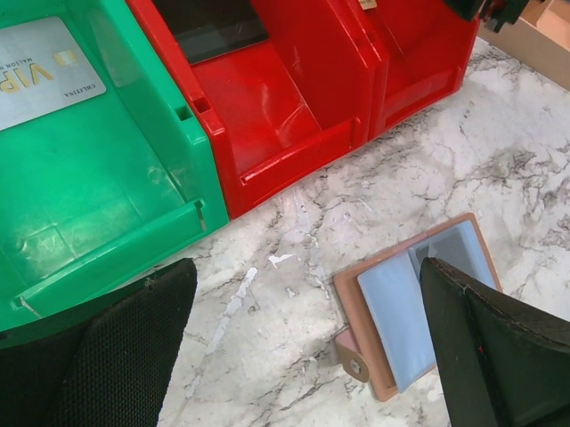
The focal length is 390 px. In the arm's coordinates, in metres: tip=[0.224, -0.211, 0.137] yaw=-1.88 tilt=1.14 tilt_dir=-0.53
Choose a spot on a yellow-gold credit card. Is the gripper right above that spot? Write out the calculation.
Yellow-gold credit card: pixel (20, 71)
Going straight down, the gripper lands at: (234, 281)
Error right in the image ≈ -0.134 m
Error up in the image ≈ 0.119 m
Image right, in the arm's axes = (cos(yaw), sin(yaw)) = (cos(-1.88), sin(-1.88)) = (-0.304, -0.953)
Image up, in the arm's axes = (-sin(yaw), cos(yaw)) = (0.953, -0.304)
Move = error right × image right + error up × image up = -0.134 × (-0.304, -0.953) + 0.119 × (0.953, -0.304) = (0.154, 0.092) m
Goal = tip + move = (0.224, -0.211) + (0.154, 0.092) = (0.378, -0.119) m
Length of the move = √(0.154² + 0.092²) = 0.179 m
Lined up (within 0.02 m)? 0.179 ≥ 0.02, so no
